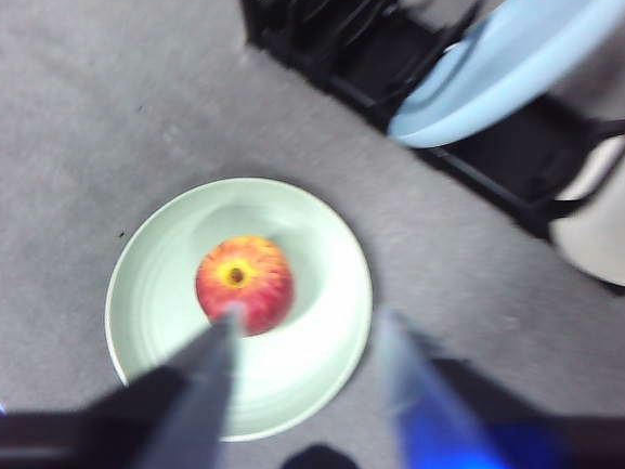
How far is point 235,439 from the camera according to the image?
340 mm

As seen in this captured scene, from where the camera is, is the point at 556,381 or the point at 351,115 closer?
the point at 556,381

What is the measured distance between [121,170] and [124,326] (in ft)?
0.46

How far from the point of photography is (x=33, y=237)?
412 mm

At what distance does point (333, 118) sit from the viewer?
0.45m

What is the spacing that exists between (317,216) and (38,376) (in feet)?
0.81

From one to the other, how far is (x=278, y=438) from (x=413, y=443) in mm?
284

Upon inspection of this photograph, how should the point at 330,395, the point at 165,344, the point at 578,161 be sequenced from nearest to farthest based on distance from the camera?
the point at 330,395 → the point at 165,344 → the point at 578,161

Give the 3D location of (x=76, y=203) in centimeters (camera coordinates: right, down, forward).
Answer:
(-20.3, -2.7, 42.2)

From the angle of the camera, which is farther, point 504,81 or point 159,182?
point 159,182

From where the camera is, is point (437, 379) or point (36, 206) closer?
point (437, 379)

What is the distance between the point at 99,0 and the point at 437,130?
38.4 centimetres

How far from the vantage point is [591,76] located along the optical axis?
17.91 inches

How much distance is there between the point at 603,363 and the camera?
37.5 cm

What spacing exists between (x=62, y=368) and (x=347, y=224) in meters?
0.25

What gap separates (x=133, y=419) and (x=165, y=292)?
33.6 cm

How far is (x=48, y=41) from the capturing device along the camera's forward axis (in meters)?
0.48

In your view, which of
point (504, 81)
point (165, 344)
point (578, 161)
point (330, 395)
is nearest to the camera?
point (504, 81)

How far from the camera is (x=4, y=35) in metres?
0.48

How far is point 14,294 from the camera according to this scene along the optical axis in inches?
15.64

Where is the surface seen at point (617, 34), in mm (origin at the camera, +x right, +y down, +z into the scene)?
(295, -194, 469)

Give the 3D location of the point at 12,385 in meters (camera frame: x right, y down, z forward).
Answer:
(-0.229, 0.115, 0.376)

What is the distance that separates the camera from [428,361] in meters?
0.10
